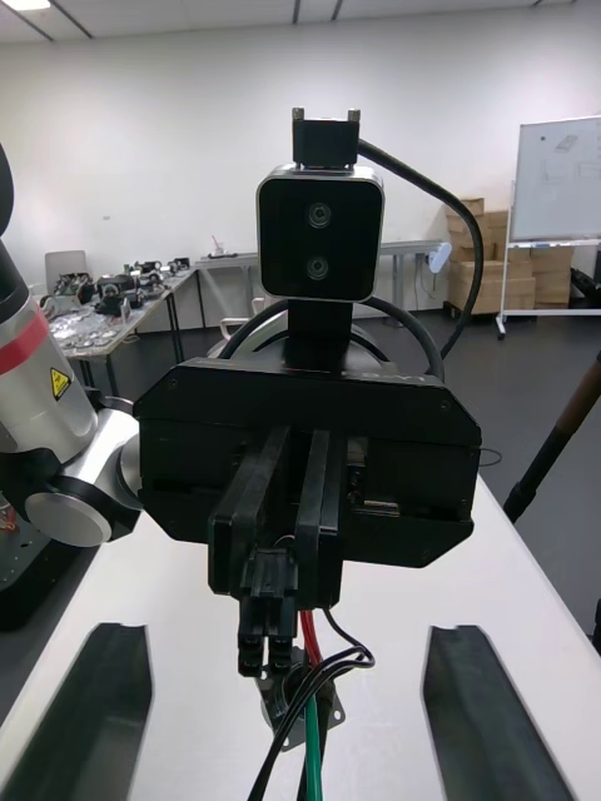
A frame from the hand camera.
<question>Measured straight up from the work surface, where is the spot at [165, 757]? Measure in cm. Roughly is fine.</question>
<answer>0 centimetres</answer>
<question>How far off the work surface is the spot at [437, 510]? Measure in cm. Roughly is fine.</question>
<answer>44 centimetres</answer>
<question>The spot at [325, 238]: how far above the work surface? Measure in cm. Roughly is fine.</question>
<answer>53 centimetres</answer>
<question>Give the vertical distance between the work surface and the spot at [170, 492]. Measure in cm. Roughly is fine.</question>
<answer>44 centimetres</answer>
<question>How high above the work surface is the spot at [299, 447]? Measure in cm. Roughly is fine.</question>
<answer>46 centimetres</answer>
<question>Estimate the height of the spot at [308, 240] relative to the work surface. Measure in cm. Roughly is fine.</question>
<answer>53 centimetres</answer>
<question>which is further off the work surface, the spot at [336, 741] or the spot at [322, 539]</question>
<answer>the spot at [322, 539]</answer>
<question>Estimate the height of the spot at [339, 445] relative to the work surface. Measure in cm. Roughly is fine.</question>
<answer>47 centimetres</answer>
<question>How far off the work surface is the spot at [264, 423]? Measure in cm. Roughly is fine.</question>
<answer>47 centimetres</answer>
